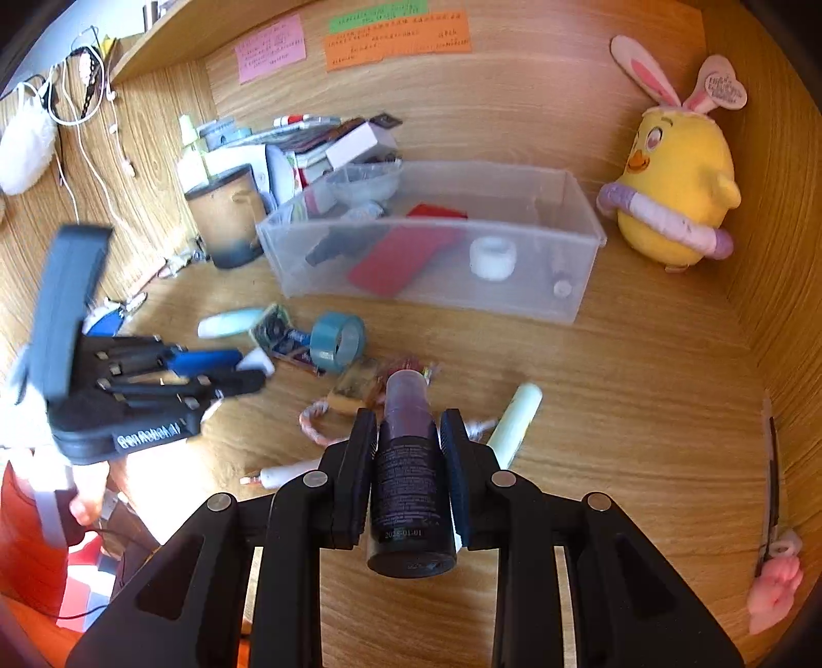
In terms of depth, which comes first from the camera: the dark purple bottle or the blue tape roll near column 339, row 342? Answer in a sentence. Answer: Checking the dark purple bottle against the blue tape roll near column 339, row 342, the one with less depth is the dark purple bottle.
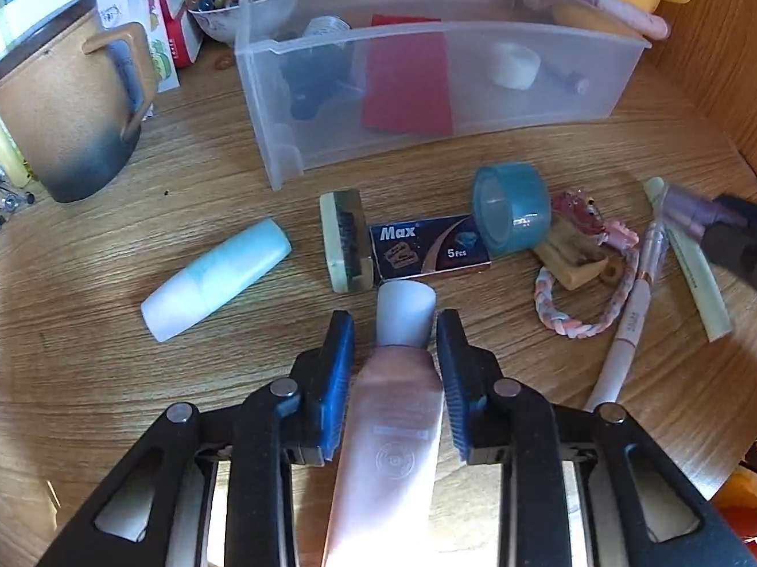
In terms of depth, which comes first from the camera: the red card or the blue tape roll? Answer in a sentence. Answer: Checking the red card against the blue tape roll, the one with less depth is the blue tape roll.
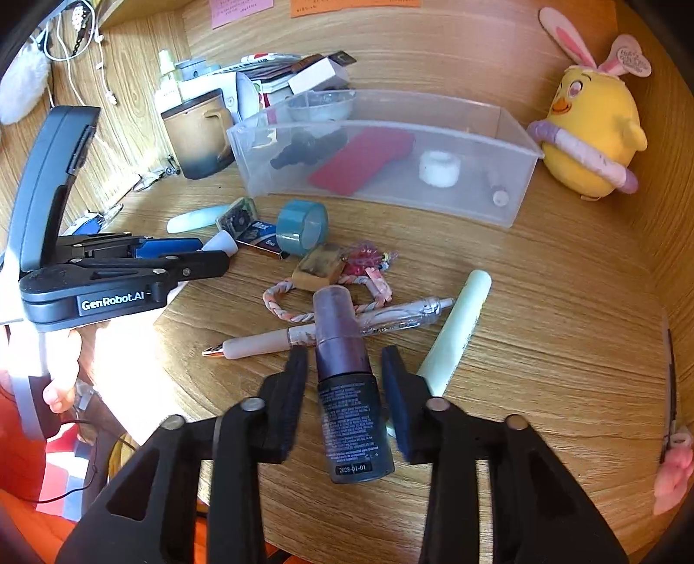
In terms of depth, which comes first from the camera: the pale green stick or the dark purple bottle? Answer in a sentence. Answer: Checking the pale green stick against the dark purple bottle, the one with less depth is the dark purple bottle.
